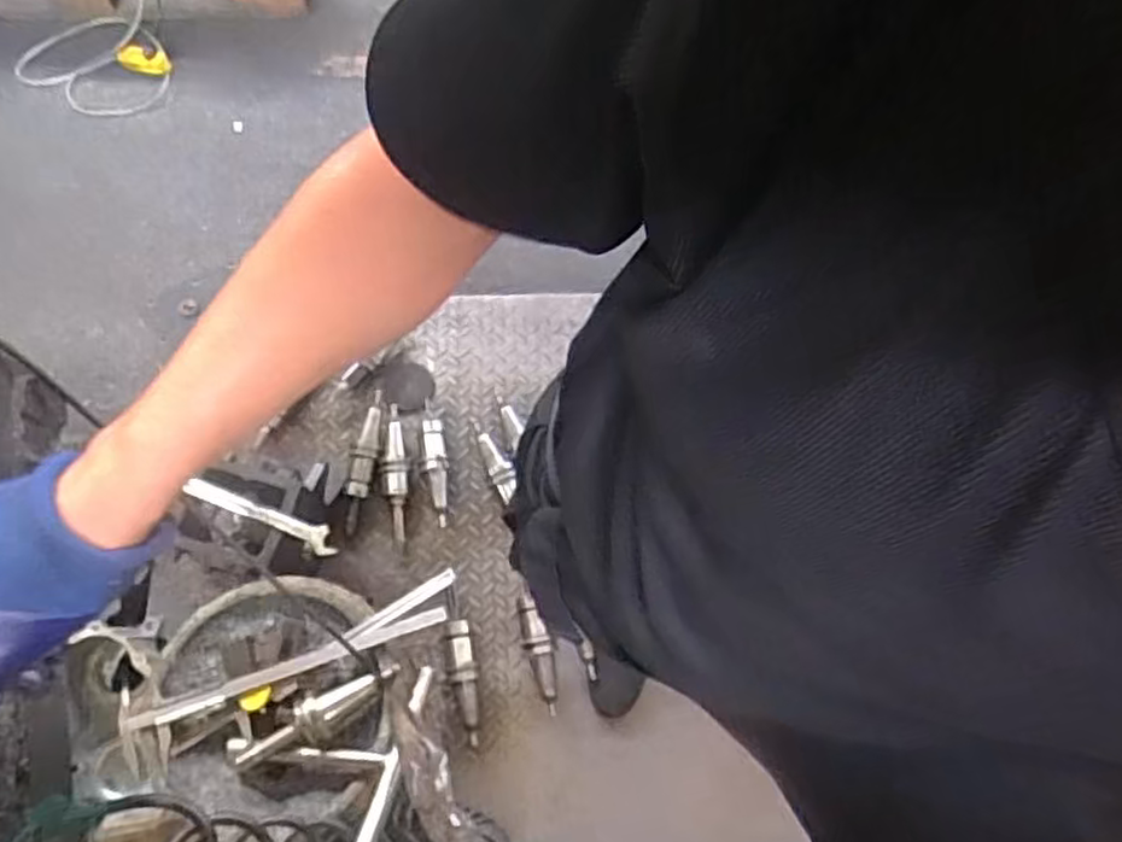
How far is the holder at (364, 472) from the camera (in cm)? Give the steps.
Edges: (381, 395), (346, 524)
Actual size ≈ 23.3 cm
Apparent size = √((381 − 346)² + (524 − 395)²) = 134 px
Focal length ≈ 830 px
Depth = focal length × actual size ÷ apparent size = 830 × 23.3 ÷ 134 = 144.3 cm
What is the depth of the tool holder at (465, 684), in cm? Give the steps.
Edges: (464, 618), (471, 747)
Actual size ≈ 20.8 cm
Apparent size = √((471 − 464)² + (747 − 618)²) = 129 px
Depth = focal length × actual size ÷ apparent size = 830 × 20.8 ÷ 129 = 133.8 cm
